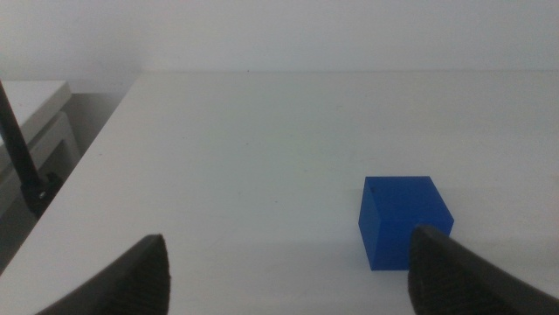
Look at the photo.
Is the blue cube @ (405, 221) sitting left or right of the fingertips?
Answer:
right
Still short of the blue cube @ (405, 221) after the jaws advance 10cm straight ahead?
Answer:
yes
